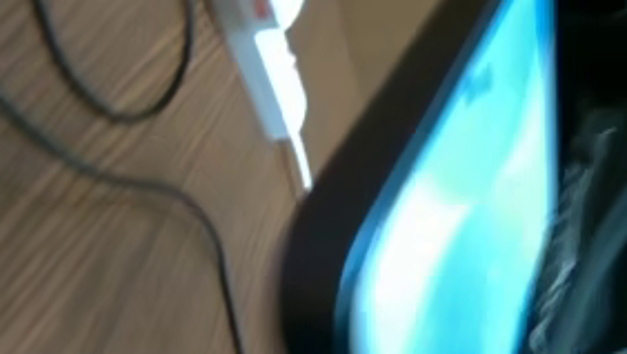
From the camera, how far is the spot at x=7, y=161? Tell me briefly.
Its depth is about 0.322 m.
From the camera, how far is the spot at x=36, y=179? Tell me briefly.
Its depth is about 0.336 m.
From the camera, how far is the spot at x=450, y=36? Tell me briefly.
Its depth is about 0.091 m.
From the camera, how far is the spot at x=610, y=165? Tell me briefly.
Its depth is about 0.138 m.
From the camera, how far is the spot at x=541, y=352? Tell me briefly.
Its depth is about 0.113 m.
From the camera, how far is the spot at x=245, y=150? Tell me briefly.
Its depth is about 0.563 m.
